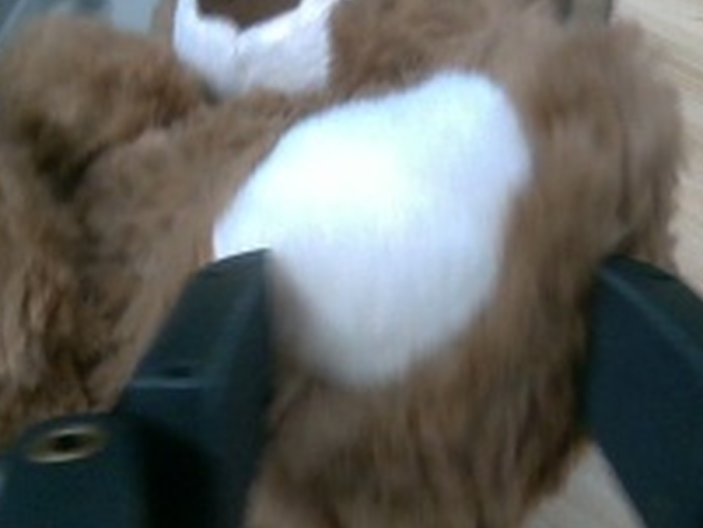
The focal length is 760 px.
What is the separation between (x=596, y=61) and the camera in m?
0.119

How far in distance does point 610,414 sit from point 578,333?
0.047 feet

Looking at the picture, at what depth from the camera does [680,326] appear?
8.0 cm

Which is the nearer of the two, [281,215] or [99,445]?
[99,445]

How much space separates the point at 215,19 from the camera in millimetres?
213

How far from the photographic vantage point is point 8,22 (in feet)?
0.683

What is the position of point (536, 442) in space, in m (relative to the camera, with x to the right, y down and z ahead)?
(0.026, 0.026, 0.108)

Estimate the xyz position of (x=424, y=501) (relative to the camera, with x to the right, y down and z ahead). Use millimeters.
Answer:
(10, 34, 107)

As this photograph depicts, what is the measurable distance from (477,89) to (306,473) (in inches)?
2.44

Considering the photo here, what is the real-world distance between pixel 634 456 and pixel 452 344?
2.6cm

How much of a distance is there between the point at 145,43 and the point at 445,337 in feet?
0.489

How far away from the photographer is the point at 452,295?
0.098m

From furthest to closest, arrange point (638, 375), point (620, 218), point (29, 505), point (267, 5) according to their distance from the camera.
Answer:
point (267, 5) > point (620, 218) > point (638, 375) > point (29, 505)

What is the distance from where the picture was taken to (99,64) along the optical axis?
200 millimetres

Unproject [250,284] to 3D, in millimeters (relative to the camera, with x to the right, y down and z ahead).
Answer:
(-12, 3, 90)

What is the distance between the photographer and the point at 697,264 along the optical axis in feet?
0.926

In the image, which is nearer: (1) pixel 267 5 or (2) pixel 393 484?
(2) pixel 393 484

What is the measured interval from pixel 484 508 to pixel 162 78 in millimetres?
146

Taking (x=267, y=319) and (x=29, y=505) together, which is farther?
(x=267, y=319)

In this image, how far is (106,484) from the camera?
0.062 metres

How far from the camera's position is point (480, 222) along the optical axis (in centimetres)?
9.9

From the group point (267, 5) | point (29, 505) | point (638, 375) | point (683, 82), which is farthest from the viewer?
point (683, 82)

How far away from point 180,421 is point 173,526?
0.011m
